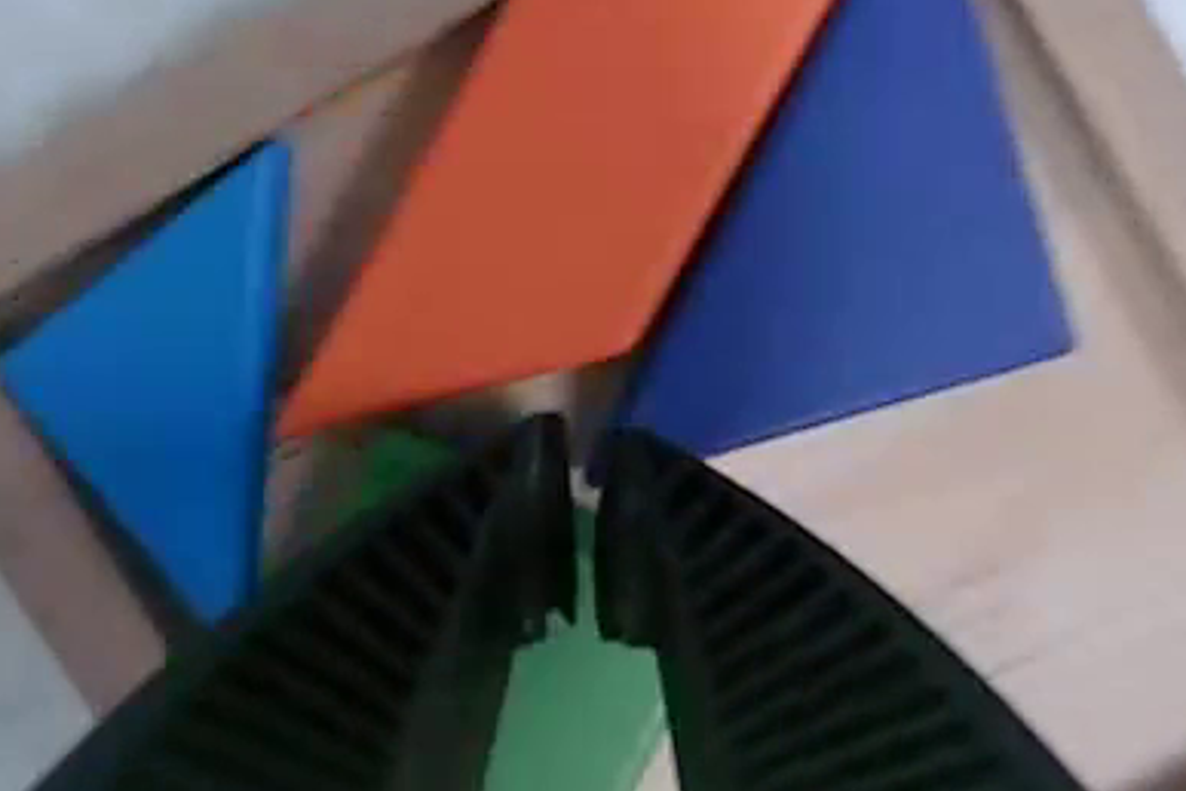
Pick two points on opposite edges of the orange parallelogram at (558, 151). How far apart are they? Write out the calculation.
True size: about 2.6 cm
Edge pixels: (459, 94), (703, 234)
Size in pixels = sqrt((703 - 459)^2 + (234 - 94)^2) = 281 px
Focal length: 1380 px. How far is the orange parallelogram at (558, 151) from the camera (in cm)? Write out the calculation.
Depth = focal length * true size / size in pixels = 1380 * 2.6 / 281 = 12.8 cm
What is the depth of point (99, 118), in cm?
12.9
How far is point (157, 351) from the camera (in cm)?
13.1
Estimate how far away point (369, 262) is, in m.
0.131
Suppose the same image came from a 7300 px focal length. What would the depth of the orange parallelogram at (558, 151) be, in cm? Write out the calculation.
Depth = focal length * true size / size in pixels = 7300 * 2.6 / 281 = 67.5 cm
